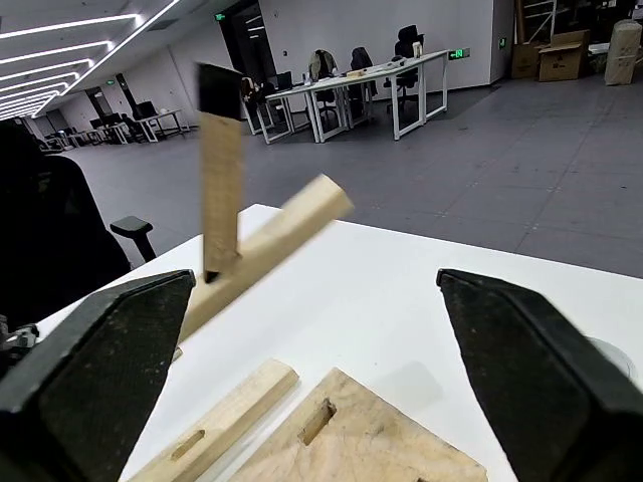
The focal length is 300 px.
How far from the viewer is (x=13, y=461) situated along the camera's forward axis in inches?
1.98

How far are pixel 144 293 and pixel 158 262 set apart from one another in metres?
0.61

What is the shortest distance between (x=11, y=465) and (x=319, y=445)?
21.4 cm

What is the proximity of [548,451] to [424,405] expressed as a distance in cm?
23.1

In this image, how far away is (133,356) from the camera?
0.07m

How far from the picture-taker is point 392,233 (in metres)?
0.51

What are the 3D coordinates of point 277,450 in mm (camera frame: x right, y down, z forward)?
(-30, 146, 235)

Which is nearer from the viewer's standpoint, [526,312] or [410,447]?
[526,312]

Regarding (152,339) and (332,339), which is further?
(332,339)

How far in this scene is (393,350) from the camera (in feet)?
1.05

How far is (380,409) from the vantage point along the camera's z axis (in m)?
0.24

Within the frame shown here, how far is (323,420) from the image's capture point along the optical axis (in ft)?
0.83

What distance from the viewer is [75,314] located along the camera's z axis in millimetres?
65

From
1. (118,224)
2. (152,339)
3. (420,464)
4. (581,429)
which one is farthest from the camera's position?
(118,224)

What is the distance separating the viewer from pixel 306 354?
1.130ft

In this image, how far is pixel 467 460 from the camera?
198 mm

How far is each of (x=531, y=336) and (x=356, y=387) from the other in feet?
0.73

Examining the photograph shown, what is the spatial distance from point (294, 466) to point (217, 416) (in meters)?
0.09

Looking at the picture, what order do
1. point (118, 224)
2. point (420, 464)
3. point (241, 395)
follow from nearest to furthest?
point (420, 464) < point (241, 395) < point (118, 224)

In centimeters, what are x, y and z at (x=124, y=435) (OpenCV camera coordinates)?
(-4.3, 3.9, 6.9)

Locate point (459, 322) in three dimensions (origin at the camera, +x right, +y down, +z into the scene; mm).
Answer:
(40, 17, 86)
